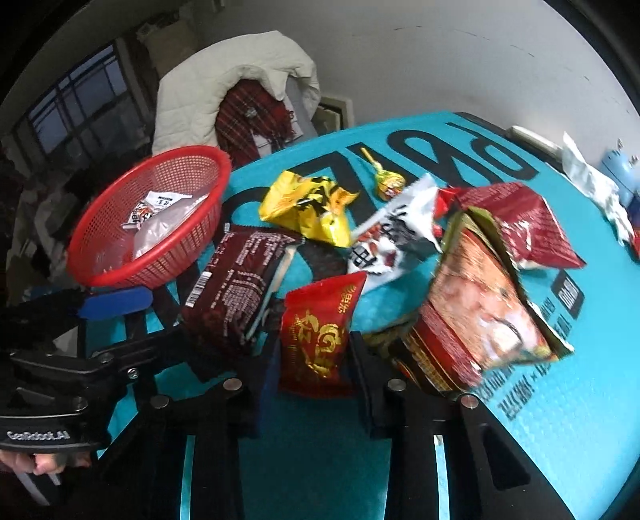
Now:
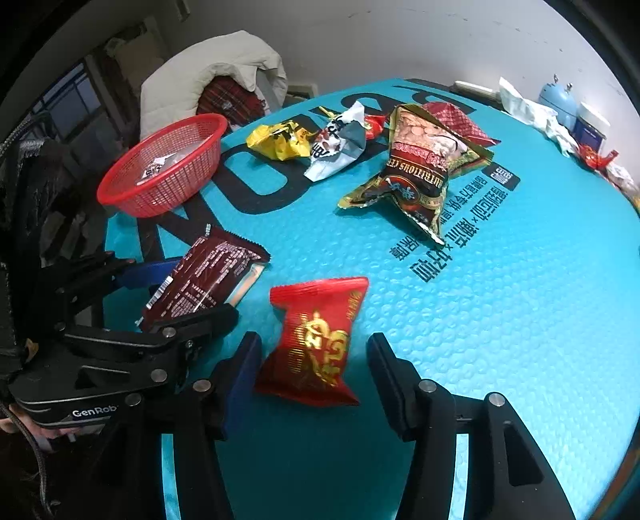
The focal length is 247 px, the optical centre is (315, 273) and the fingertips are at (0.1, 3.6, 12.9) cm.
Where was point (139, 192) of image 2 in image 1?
[108, 278]
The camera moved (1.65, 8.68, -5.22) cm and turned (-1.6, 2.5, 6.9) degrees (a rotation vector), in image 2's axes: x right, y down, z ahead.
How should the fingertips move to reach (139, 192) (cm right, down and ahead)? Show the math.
Same point in image 1: (108, 278)
Lens distortion: too large to triangulate
Depth ≈ 17.2 cm
Right of the camera ≈ -15.8 cm
Down from the camera ≈ -7.3 cm
Offset = (right, down, depth) - fingertips = (-15.8, -7.3, 17.2) - (0.1, 3.6, 12.9) = (-15.9, -10.9, 4.3) cm
Between the fingers? no
